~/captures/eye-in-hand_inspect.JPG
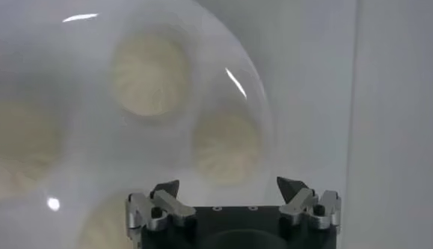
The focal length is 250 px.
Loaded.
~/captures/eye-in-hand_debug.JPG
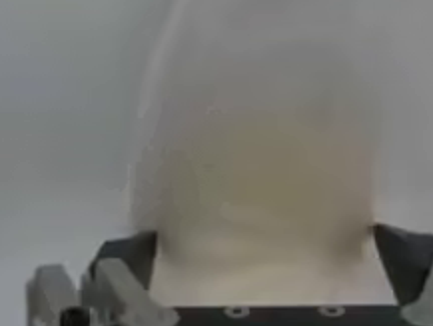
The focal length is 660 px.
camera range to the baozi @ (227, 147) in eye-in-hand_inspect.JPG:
291 mm
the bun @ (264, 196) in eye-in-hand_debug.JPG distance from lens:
254 mm
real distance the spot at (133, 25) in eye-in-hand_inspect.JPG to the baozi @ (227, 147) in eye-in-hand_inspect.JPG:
163 mm
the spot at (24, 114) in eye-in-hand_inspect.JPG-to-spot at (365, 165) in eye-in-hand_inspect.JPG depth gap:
183 mm
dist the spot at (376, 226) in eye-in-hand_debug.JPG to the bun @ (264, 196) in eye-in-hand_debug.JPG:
43 mm
